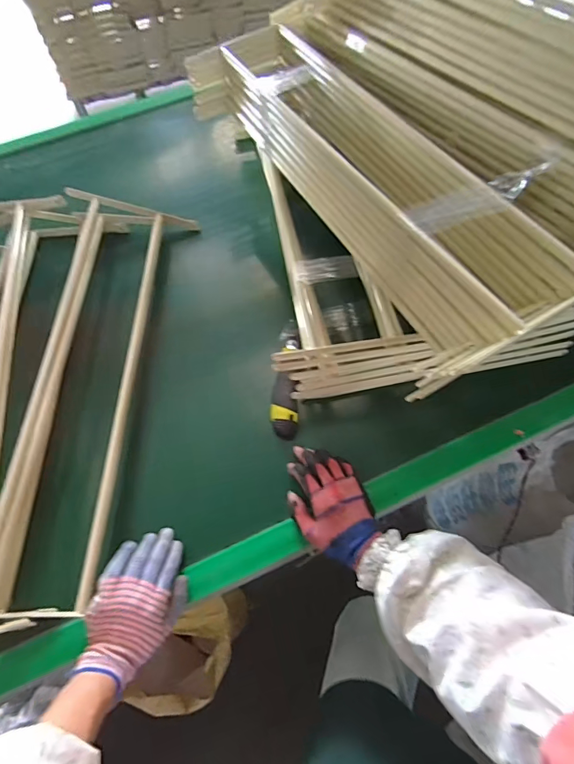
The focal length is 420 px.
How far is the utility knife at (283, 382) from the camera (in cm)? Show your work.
Edges: (288, 322), (286, 441)
Physical span across the line of sight ≈ 19.0 cm
Span in the image = √((288 − 286)² + (441 − 322)²) = 119 px
Distance = focal length × physical span ÷ span in the image = 420 × 19.0 ÷ 119 = 67.1 cm
